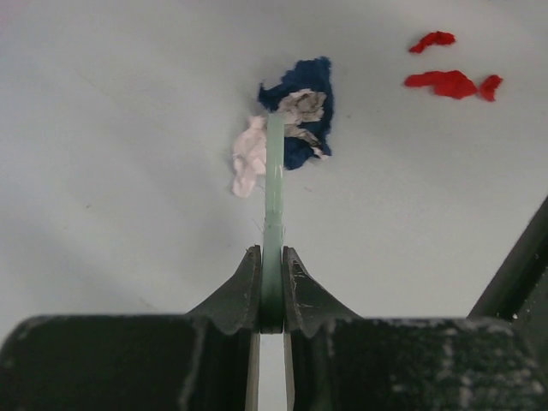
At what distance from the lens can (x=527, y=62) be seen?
16.13 inches

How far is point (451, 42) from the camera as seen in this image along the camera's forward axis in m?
0.413

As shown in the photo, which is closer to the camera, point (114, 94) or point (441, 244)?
point (441, 244)

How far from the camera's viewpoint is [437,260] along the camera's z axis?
1.289ft

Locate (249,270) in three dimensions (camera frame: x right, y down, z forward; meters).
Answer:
(-0.009, 0.021, 0.116)

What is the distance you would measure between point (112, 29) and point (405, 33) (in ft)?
1.256

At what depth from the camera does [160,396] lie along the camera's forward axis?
3.4cm

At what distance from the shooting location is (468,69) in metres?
0.412

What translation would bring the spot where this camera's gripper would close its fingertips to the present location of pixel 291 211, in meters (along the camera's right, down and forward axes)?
(0.020, -0.013, 0.257)

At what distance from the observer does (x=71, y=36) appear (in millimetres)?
443

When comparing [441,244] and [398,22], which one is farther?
[398,22]

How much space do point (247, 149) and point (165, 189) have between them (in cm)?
11.5

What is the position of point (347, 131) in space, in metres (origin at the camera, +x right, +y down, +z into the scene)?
(0.087, -0.095, 0.412)

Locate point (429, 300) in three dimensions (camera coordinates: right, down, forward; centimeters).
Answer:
(17.8, 10.7, 38.9)

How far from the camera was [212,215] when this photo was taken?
41.1 cm

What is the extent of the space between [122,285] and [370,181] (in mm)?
328

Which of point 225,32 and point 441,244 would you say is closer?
point 441,244

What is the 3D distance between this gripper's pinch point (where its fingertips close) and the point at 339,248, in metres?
0.263

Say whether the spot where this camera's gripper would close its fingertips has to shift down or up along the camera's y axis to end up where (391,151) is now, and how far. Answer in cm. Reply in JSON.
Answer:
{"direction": "up", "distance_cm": 8.7}

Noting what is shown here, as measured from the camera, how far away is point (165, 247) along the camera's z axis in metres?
0.410

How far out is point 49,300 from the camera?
1.348 feet

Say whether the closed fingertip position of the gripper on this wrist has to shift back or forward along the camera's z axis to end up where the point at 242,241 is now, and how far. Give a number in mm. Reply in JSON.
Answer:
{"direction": "forward", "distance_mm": 256}

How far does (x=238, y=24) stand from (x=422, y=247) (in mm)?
365

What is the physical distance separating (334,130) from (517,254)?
26.2 centimetres

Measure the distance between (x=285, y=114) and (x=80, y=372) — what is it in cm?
37.6
